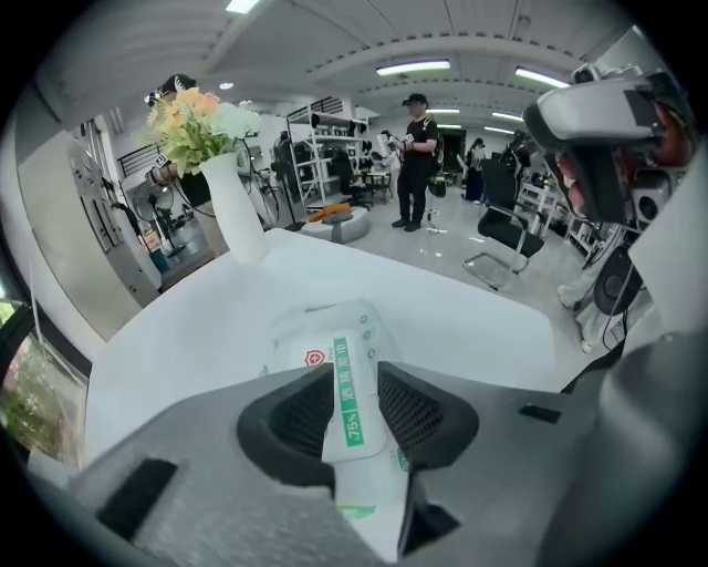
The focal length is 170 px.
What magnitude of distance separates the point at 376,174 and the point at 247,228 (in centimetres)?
359.8

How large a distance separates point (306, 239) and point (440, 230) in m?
2.291

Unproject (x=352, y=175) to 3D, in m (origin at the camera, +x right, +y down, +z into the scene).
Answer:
(-0.027, -2.144, 3.007)

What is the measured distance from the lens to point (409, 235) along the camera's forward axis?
6.935 feet

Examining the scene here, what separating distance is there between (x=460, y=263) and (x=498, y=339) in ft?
5.621

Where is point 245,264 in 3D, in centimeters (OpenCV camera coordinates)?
(-25.4, -4.3, 35.1)

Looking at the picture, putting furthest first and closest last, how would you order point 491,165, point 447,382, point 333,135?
1. point 333,135
2. point 491,165
3. point 447,382

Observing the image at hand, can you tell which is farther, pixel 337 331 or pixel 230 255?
pixel 230 255

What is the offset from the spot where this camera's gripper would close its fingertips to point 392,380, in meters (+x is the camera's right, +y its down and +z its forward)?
(0.015, 0.006, -0.019)

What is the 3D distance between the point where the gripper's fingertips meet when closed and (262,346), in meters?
0.141

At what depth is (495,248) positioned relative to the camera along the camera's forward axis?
170.5cm

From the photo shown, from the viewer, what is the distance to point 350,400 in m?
0.102

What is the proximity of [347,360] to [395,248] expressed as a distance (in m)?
1.886

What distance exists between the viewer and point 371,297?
0.230m

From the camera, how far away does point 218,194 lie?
25.6 cm

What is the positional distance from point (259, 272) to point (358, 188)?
3.340 meters

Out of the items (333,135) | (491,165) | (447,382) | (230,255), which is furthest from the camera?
(333,135)

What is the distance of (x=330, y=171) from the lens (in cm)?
297.4

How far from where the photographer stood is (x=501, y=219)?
1.057 meters

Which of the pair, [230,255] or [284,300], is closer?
[284,300]

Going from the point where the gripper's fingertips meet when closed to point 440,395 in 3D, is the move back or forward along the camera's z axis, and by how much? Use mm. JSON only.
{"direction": "back", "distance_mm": 52}

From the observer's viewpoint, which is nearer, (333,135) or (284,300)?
(284,300)

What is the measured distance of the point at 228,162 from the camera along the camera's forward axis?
0.778 feet

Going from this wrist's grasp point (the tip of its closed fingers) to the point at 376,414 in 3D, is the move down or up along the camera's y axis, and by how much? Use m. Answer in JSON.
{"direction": "down", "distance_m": 0.033}

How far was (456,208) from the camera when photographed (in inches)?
113.80

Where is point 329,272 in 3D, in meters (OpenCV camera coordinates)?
(-0.042, -0.017, 0.285)

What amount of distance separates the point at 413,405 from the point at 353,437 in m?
0.049
